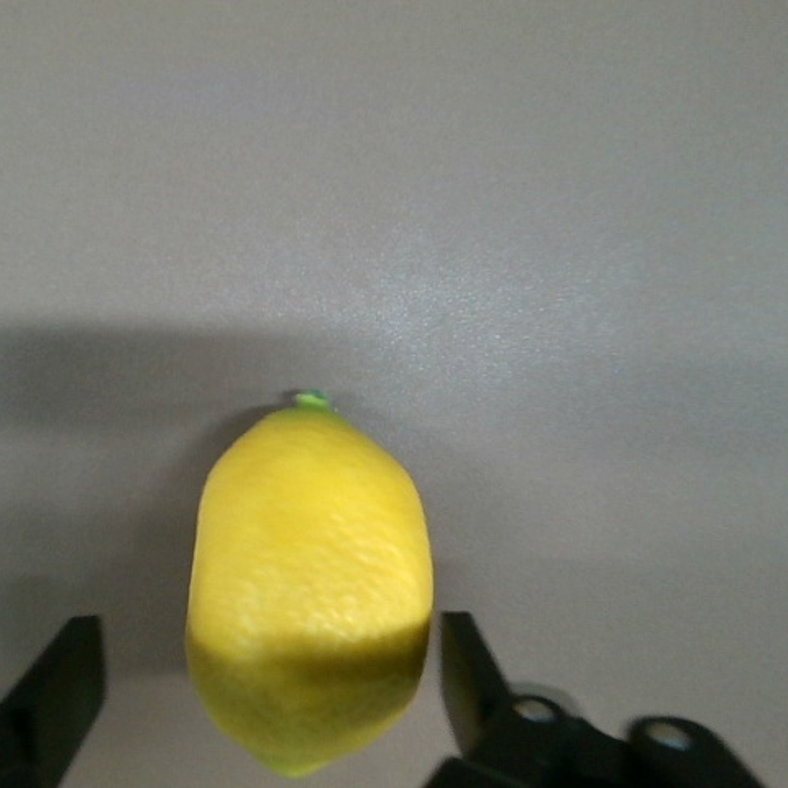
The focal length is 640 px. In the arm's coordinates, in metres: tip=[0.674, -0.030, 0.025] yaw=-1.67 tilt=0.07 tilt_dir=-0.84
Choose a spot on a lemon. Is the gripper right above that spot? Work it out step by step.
Lemon: at (311, 575)
Spot straight below the gripper: (272, 627)
Offset right in the picture ~ 0.008 m
Offset up in the picture ~ 0.026 m
Picture right, in the arm's axes = (cos(yaw), sin(yaw)) = (cos(-1.67), sin(-1.67)) = (-0.099, -0.995)
Picture up, in the arm's axes = (-sin(yaw), cos(yaw)) = (0.995, -0.099)
Move = offset right * picture right + offset up * picture up = 0.008 * (-0.099, -0.995) + 0.026 * (0.995, -0.099) = (0.025, -0.011) m
Target = tip + move = (0.674, -0.030) + (0.025, -0.011) = (0.699, -0.041) m
Distance to move = sqrt(0.025**2 + (-0.011)**2) = 0.027 m
Lined up (within 0.02 m)? 0.027 >= 0.02, so no
